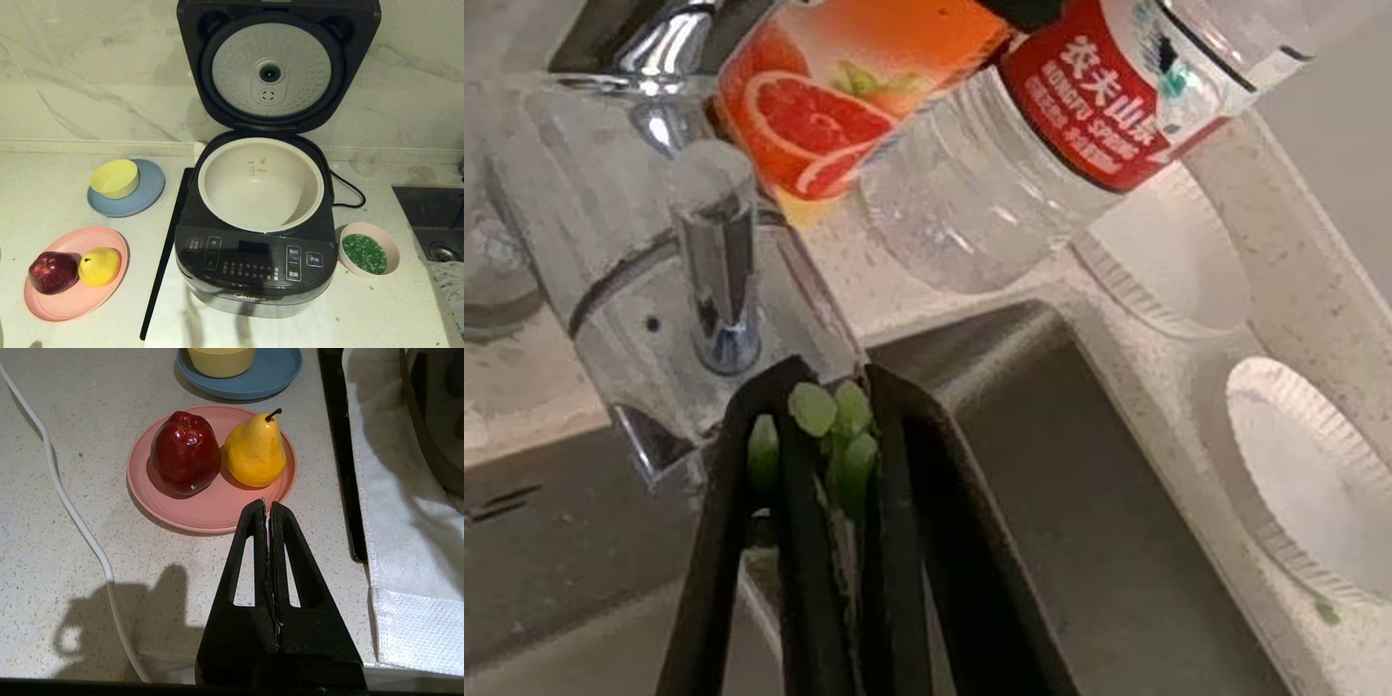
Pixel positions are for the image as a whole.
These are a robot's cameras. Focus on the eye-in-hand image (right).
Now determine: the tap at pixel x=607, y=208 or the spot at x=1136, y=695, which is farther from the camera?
the spot at x=1136, y=695
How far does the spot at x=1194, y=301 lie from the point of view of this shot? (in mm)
I'd say 480 mm.
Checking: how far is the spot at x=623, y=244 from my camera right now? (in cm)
18.9 cm from the camera.
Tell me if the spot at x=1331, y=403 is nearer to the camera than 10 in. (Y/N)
N
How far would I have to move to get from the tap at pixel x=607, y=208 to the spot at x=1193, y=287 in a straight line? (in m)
The distance is about 0.327 m.
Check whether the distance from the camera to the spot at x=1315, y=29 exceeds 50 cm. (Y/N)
N
